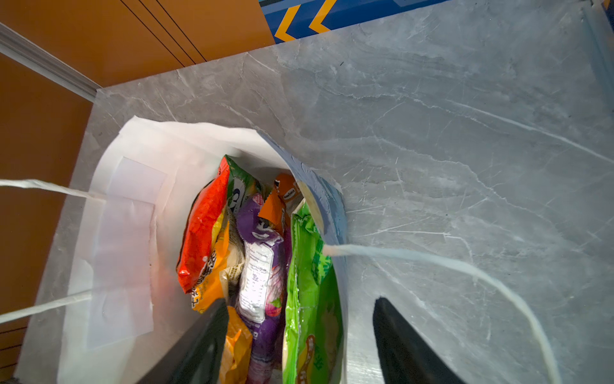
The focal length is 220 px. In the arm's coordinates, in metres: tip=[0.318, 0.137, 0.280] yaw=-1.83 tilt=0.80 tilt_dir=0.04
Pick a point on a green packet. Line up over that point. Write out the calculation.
Green packet: pixel (314, 323)
Going straight down, the gripper lands at: (324, 288)
Offset right in the image ≈ -0.008 m
Offset up in the image ≈ -0.021 m
Image right, in the arm's axes = (cos(yaw), sin(yaw)) = (cos(-1.83), sin(-1.83)) = (-0.256, -0.967)
Image up, in the arm's axes = (-sin(yaw), cos(yaw)) = (0.967, -0.256)
Move = offset right · image right + offset up · image up = -0.008 · (-0.256, -0.967) + (-0.021) · (0.967, -0.256) = (-0.018, 0.013) m
New position = tip + move = (0.318, 0.137) + (-0.018, 0.013) = (0.300, 0.150) m
Length of the move = √((-0.018)² + 0.013²) = 0.022 m
Lined up to begin with (within 0.02 m)? 0.022 ≥ 0.02, so no
